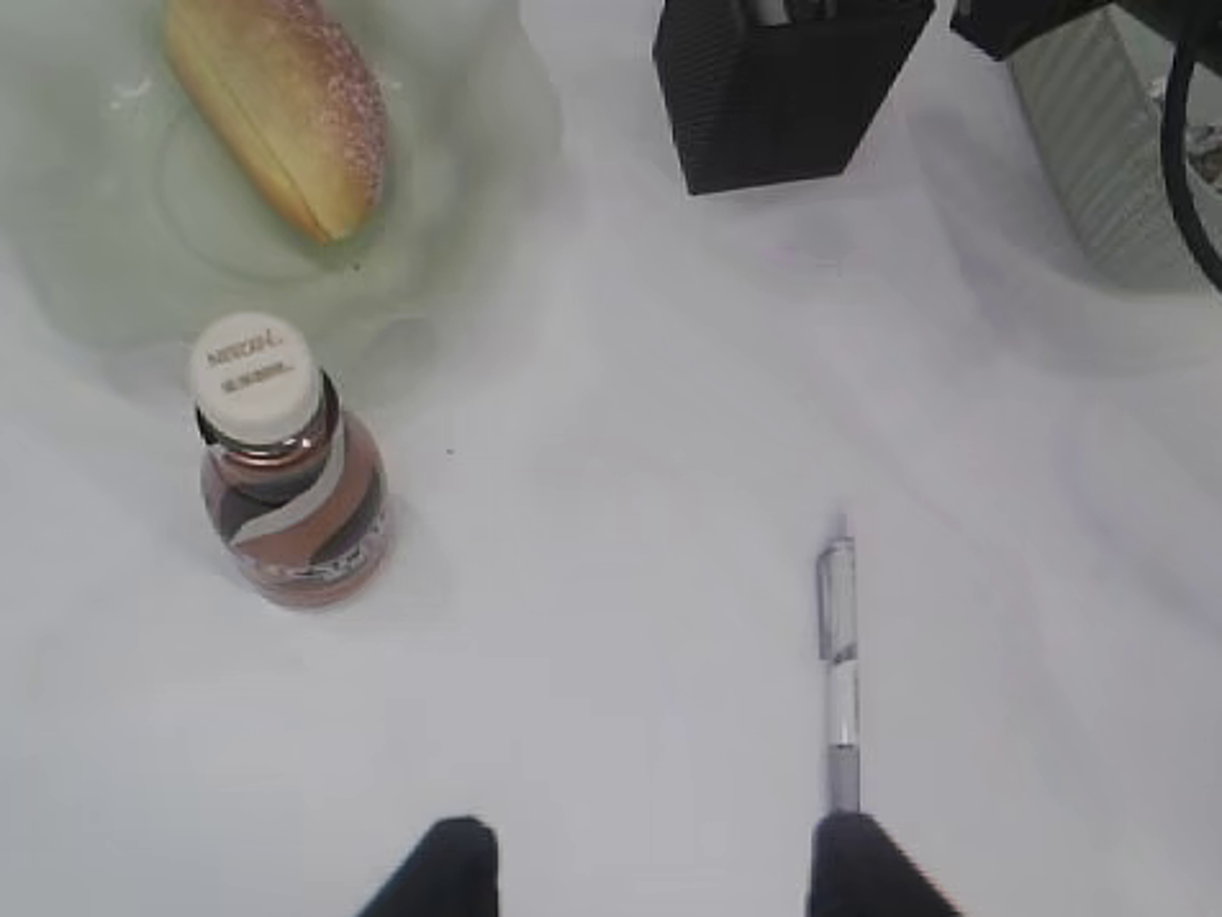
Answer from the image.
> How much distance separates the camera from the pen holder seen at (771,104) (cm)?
~48.5 cm
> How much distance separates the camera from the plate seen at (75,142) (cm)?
~48.8 cm
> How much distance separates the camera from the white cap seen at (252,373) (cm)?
~32.5 cm
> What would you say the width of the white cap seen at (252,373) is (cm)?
~3.0 cm
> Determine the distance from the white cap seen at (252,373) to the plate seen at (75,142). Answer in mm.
~230 mm
